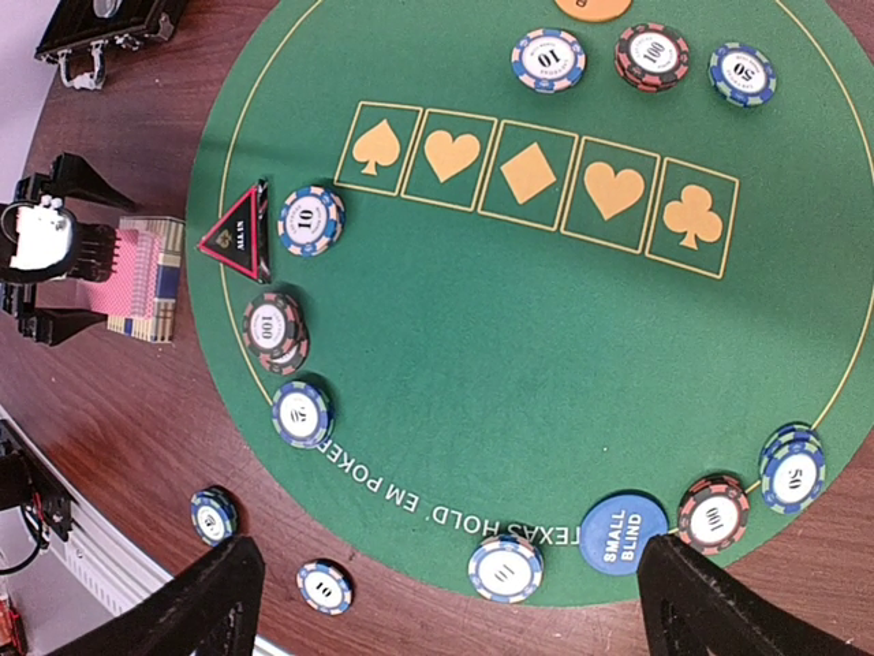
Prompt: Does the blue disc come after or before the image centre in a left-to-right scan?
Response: After.

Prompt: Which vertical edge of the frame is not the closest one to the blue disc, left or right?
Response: Left.

